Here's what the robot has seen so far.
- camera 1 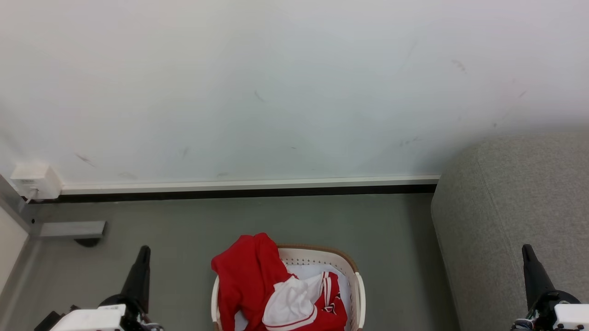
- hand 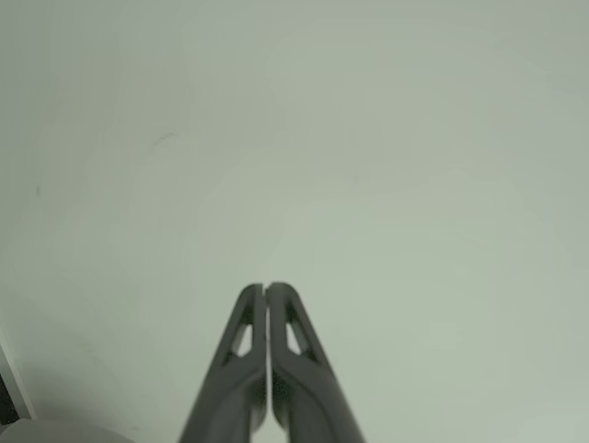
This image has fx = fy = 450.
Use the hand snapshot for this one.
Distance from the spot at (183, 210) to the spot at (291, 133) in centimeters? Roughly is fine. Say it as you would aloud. eighteen centimetres
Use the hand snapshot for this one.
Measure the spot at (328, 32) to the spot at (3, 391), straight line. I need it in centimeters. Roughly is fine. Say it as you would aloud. eighty centimetres
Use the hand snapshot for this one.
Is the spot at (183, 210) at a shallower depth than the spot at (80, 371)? yes
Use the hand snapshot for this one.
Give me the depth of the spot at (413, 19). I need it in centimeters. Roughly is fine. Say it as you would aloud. fifty-one centimetres
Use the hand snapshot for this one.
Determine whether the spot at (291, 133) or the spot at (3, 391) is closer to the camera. the spot at (291, 133)
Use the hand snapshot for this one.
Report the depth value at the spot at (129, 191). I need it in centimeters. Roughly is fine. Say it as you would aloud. fifty-eight centimetres
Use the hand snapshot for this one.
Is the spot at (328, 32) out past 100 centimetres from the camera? no
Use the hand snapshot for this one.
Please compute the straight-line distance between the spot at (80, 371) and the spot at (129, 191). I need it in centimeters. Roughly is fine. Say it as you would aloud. thirty-seven centimetres
